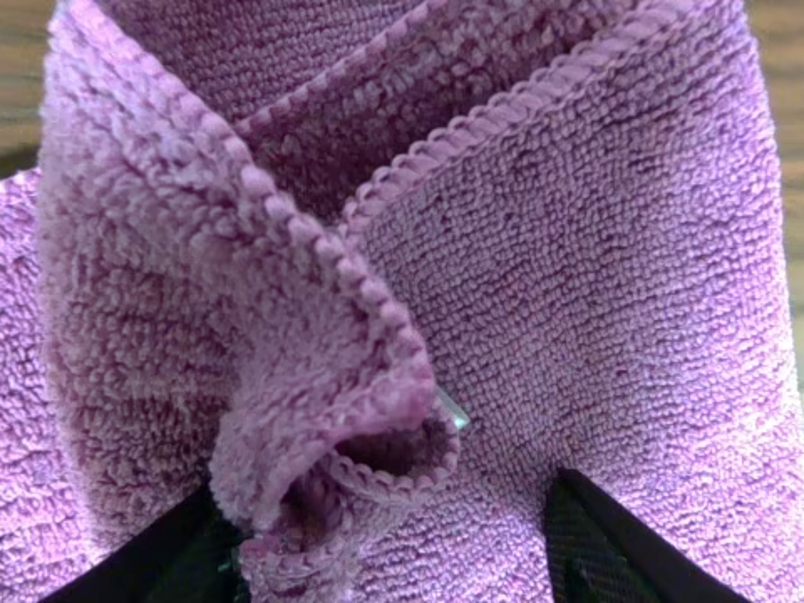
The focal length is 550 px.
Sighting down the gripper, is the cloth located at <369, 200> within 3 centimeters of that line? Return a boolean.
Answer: False
